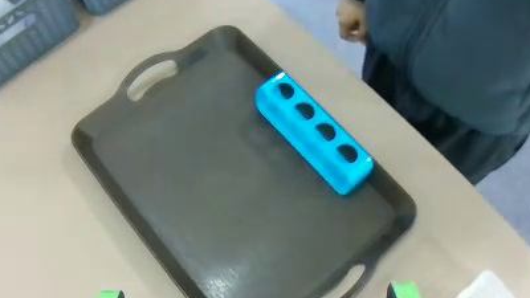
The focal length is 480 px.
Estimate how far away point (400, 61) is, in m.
0.672
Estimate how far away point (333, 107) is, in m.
0.658
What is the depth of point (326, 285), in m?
0.559
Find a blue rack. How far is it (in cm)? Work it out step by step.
Pixel: (312, 135)
Edge pixels: (263, 83), (362, 182)
Size in pixels = sqrt((362 - 263)^2 + (182 - 83)^2) = 140 px
Real size ≈ 17.6 cm
Depth = focal length * real size / size in pixels = 480 * 17.6 / 140 = 60.3 cm
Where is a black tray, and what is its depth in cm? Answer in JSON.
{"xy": [211, 233], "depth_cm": 58.8}
